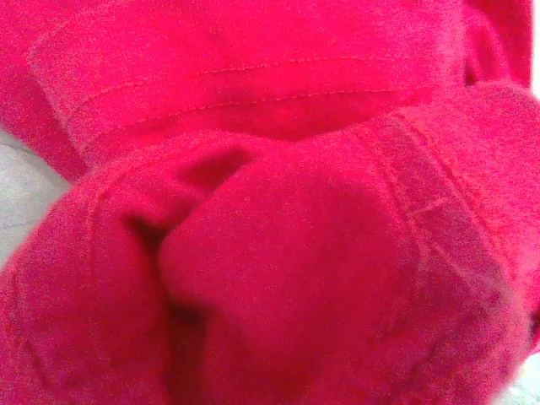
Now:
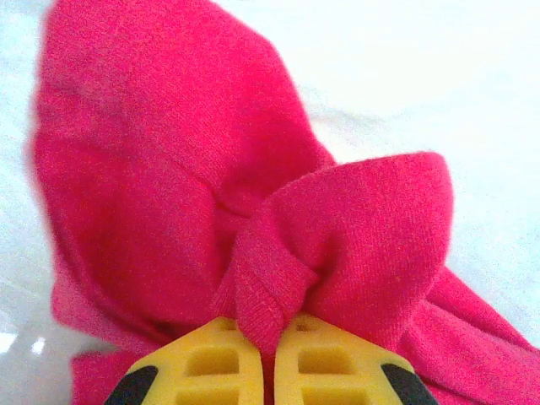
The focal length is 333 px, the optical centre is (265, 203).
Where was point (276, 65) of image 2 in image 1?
out of view
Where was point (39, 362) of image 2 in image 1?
out of view
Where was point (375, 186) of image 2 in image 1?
moved
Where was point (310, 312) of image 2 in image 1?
moved
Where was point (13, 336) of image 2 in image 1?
out of view
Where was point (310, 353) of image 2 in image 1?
moved
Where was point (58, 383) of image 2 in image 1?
out of view
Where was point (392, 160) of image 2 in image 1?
moved
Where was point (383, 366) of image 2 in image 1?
on the gripper
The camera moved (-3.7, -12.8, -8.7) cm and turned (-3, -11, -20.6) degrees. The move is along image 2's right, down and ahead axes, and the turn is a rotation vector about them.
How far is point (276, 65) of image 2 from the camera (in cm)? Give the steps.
Match in image 1: out of view, so can't triangulate
Estimated depth ≈ 15.8 cm
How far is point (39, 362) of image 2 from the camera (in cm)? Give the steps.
Match in image 1: out of view, so can't triangulate
Estimated depth ≈ 15.0 cm
